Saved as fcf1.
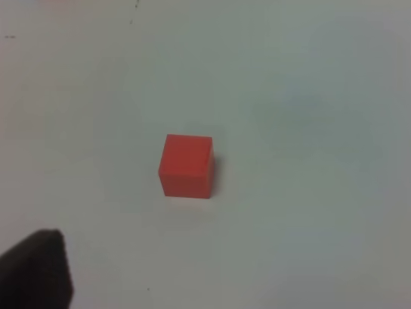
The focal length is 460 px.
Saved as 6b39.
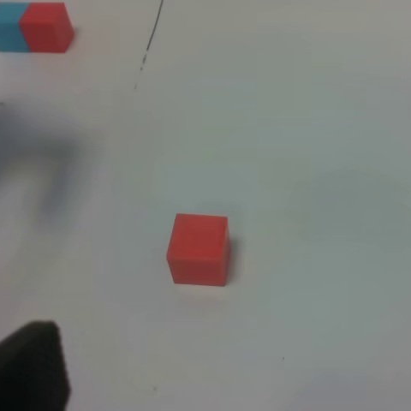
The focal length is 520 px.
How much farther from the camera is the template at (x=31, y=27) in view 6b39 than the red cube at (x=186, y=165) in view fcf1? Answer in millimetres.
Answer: 184 millimetres.
